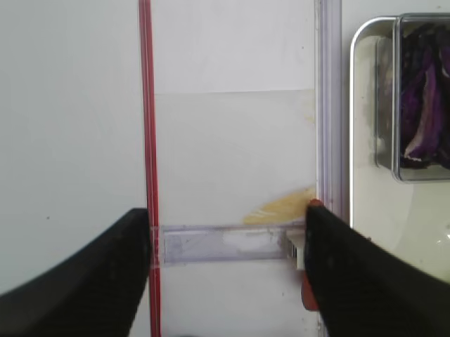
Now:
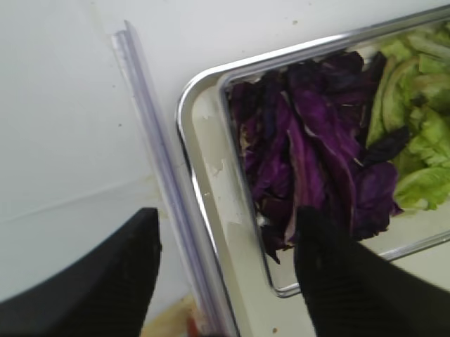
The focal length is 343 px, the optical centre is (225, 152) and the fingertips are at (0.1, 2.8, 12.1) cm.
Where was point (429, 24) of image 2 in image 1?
out of view
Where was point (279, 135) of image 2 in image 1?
[420, 72]
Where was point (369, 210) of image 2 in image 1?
out of view
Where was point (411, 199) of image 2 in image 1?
out of view
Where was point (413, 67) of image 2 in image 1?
out of view
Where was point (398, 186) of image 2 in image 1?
out of view
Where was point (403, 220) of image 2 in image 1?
out of view
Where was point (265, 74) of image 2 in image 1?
[424, 24]
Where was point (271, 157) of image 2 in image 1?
[410, 88]
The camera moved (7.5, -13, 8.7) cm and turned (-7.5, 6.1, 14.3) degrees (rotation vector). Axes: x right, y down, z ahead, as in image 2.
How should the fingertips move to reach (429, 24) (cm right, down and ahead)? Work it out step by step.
In image 1: out of view, so can't triangulate
Depth by eye ≈ 22.6 cm
Right of the camera ≈ 13.3 cm
Down from the camera ≈ -8.3 cm
From the fingertips = (right, down, depth) - fingertips = (13.3, -8.3, 22.6) - (0.1, 2.8, 12.1) = (13.2, -11.1, 10.5) cm
Between the fingers? no
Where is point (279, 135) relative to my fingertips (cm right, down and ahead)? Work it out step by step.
In image 1: (420, 72)
Lens distortion: small
Without the rotation = (420, 72) rotated by (7.5, -6.1, -14.3) degrees = (352, -13)
Parallax in y = -13 - 135 = -148 px
Pixels from centre = -13 - 152 = -165 px
Depth = (focal length * move down - pixels from centre * move ahead) / parallax = (343 * (-13) - (-165) * 8.7) / (-148) = (-4459 - (-1435.5)) / (-148) = -3023.5 / (-148) = 20.4 cm
Right of the camera = (x - centre x) * depth / focal length = (279 - 225) * 20.4 / 343 = 3.2 cm
Down from the camera = (y - centre y) * depth / focal length = (135 - 152) * 20.4 / 343 = -1.0 cm
From the fingertips = (right, down, depth) - fingertips = (3.2, -1.0, 20.4) - (0.1, 2.8, 12.1) = (3.1, -3.8, 8.3) cm
Between the fingers? no
